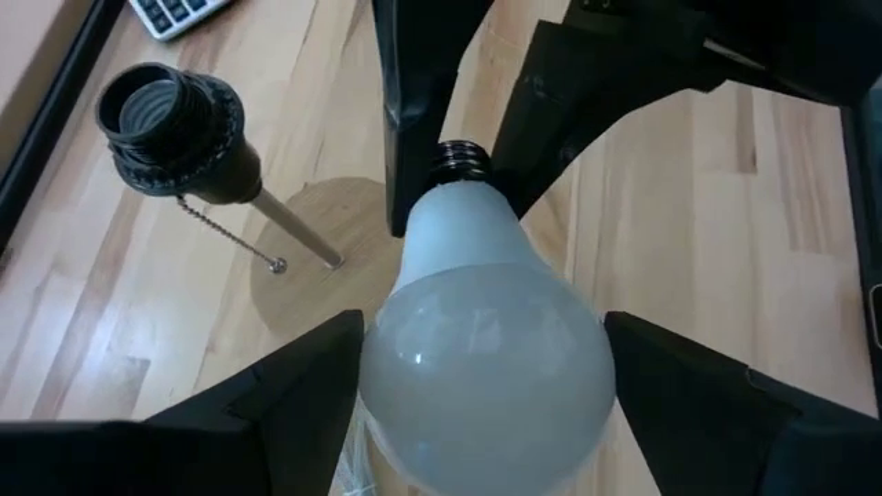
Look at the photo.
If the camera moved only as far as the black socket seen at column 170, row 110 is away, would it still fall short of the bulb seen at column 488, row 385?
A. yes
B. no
B. no
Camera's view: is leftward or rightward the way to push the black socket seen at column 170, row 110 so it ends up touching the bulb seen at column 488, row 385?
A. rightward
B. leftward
A. rightward
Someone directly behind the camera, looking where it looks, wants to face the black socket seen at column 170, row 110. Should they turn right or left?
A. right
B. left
B. left
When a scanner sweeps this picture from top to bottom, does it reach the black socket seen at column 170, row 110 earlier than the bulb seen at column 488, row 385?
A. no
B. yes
B. yes
